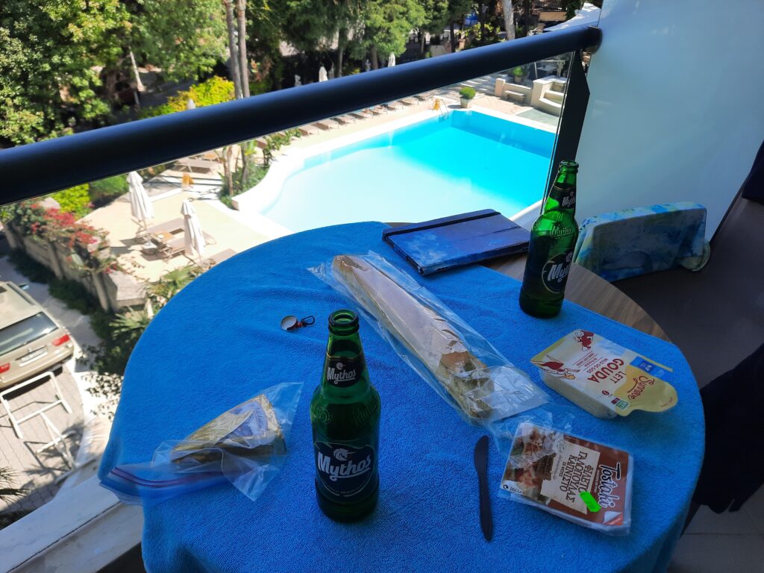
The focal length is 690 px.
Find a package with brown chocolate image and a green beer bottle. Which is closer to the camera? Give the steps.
Package with brown chocolate image: at (570, 478), depth ≈ 69.5 cm
Green beer bottle: at (345, 424), depth ≈ 63.2 cm
Depths: 63.2 < 69.5
Closer to the camera: green beer bottle
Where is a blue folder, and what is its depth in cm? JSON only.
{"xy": [456, 241], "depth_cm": 109.2}
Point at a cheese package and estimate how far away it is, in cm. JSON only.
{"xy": [604, 376], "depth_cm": 80.6}
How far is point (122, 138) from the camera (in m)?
0.864
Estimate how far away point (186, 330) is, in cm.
90.0
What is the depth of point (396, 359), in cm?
85.1
